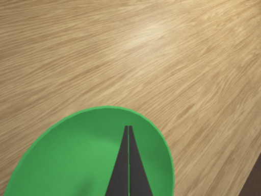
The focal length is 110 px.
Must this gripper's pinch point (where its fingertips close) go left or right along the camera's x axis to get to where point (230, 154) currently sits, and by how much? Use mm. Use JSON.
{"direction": "right", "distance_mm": 232}

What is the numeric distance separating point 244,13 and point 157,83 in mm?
460

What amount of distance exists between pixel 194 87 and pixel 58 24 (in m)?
0.28

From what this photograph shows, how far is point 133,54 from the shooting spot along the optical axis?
21.7cm

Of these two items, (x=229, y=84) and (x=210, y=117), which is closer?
(x=210, y=117)

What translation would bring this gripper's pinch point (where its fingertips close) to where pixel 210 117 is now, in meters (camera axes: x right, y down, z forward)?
(0.186, 0.007, 0.127)

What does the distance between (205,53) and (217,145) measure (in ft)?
0.73

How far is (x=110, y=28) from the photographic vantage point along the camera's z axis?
0.21 m

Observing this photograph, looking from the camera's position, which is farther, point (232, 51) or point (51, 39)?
point (232, 51)

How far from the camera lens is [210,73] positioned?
11.21 inches

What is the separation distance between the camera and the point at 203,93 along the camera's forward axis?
0.27m

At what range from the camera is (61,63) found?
0.564 feet

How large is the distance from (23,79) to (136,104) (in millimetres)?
167

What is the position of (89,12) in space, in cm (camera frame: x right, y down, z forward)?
(-7.2, -14.9, 20.0)

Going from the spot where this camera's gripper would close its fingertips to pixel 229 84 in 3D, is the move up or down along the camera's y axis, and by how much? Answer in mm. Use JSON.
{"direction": "up", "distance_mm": 73}

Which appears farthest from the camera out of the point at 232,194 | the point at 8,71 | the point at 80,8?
the point at 232,194

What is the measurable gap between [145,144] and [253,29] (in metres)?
0.56

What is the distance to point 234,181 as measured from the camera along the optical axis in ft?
0.84

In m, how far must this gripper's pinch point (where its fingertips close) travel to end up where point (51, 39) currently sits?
0.18

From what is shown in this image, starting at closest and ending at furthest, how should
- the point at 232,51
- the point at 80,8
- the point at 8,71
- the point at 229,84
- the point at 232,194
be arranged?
the point at 8,71
the point at 80,8
the point at 232,194
the point at 229,84
the point at 232,51

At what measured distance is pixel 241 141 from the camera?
0.28 metres

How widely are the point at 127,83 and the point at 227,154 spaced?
0.28 meters

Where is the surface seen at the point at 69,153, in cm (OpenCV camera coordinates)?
(-8.1, 7.3, 15.2)

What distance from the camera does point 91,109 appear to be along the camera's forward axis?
0.462 feet

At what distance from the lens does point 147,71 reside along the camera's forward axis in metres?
0.22

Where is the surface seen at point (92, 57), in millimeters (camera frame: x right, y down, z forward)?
(-63, -67, 190)
